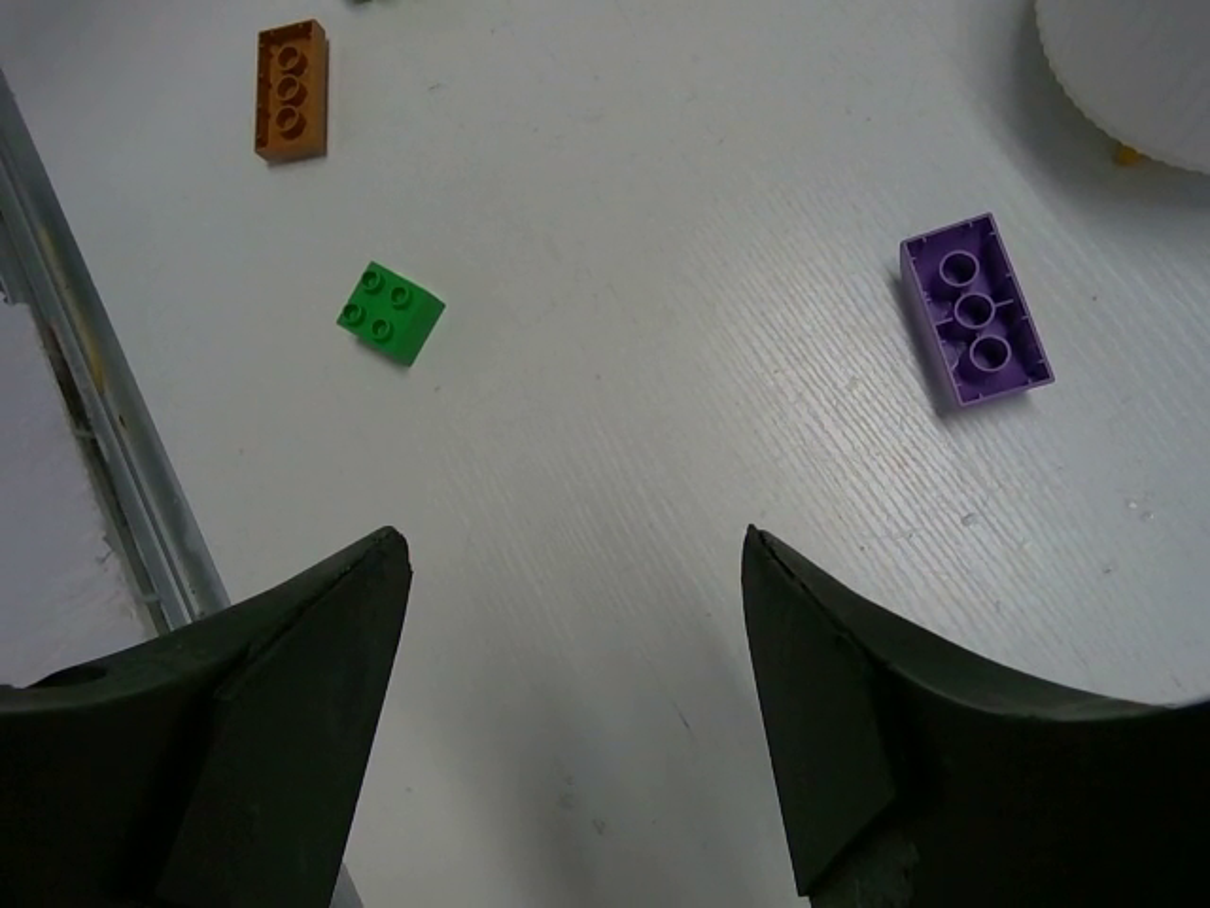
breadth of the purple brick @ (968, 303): 3.4 centimeters.
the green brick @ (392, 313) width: 3.6 centimeters.
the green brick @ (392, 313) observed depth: 31.5 centimeters.
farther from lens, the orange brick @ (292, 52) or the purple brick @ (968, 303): The orange brick.
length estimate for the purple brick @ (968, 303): 6.3 centimeters.
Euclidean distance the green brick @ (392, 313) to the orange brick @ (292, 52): 15.4 centimeters.
